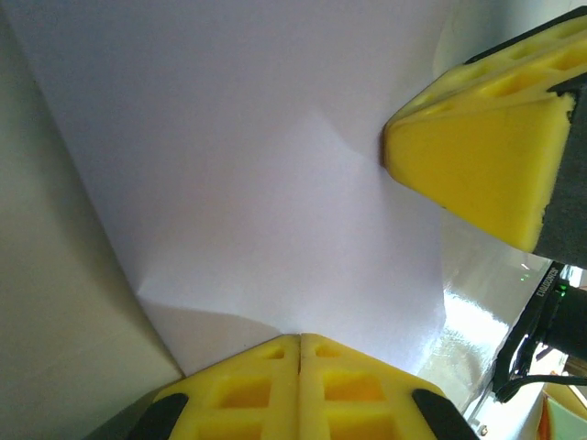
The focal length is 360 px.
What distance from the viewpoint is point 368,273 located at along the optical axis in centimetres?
11.0

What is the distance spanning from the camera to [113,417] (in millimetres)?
63

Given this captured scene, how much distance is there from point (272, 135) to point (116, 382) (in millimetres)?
53

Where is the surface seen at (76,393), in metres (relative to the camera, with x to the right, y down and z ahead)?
(-0.035, 0.028, 0.057)

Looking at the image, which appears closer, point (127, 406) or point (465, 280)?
point (127, 406)

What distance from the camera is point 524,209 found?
0.075 meters

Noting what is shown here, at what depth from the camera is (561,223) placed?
0.246ft

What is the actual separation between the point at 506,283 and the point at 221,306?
227mm

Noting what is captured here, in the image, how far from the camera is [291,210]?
0.079 metres

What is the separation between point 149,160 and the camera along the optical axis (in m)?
0.055

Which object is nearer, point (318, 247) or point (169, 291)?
point (169, 291)

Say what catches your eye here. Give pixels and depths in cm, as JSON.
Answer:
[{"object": "sheet", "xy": [257, 165], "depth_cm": 7.0}]

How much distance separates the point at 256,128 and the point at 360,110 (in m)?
0.031

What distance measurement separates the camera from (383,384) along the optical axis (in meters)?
0.067

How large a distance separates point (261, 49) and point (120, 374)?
0.203 ft

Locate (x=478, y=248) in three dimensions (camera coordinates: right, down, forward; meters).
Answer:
(0.090, 0.014, 0.175)

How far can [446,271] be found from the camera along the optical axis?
154mm
